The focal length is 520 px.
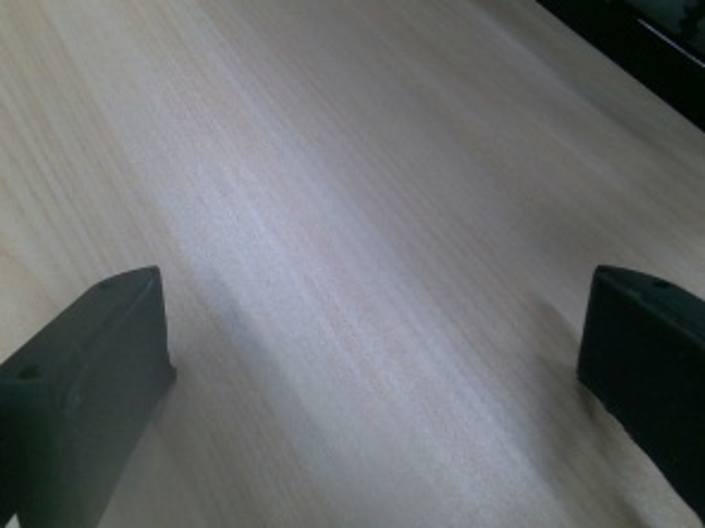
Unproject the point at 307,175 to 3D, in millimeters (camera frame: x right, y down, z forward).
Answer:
(-11, -21, 125)

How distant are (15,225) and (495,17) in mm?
141

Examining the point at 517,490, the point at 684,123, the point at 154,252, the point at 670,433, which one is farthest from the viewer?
the point at 684,123

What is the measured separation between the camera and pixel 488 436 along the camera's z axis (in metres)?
0.097

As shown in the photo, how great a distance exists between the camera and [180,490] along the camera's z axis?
91 millimetres

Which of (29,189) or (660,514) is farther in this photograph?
(29,189)

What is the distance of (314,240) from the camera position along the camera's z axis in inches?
4.58

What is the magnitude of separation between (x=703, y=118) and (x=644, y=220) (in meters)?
0.035

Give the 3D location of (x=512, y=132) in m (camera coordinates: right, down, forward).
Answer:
(0.040, -0.033, 0.133)

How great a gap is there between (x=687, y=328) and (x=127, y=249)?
105mm

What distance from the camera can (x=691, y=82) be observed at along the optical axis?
0.131 m

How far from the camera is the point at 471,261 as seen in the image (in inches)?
4.51

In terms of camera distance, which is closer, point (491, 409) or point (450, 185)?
point (491, 409)

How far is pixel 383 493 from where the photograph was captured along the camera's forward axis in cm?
9.2

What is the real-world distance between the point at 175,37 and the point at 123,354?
0.366 ft

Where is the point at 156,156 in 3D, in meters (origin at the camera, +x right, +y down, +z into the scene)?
(-0.049, -0.027, 0.127)

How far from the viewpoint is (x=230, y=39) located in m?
0.148

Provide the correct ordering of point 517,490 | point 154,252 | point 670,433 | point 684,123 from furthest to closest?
1. point 684,123
2. point 154,252
3. point 517,490
4. point 670,433

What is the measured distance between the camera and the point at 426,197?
123 millimetres

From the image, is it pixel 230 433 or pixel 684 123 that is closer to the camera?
pixel 230 433

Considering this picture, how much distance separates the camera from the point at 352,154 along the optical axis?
12.8 centimetres

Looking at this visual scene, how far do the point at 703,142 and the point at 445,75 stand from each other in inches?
2.59

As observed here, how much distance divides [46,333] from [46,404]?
0.013 metres
